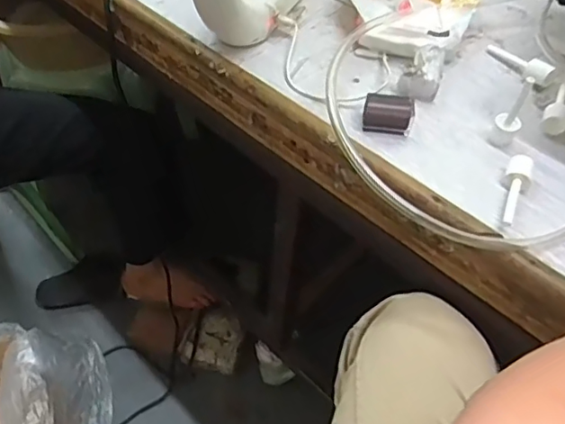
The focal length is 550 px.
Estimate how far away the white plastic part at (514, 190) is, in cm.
41.3
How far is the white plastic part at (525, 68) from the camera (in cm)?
50.2
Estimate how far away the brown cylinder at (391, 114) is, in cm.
46.4
